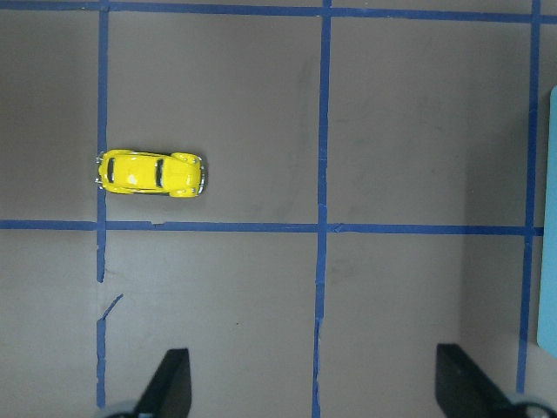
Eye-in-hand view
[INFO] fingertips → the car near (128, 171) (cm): 33
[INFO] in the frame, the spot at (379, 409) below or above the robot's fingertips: below
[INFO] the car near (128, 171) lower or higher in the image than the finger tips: higher
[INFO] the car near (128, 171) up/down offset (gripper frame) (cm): up by 7
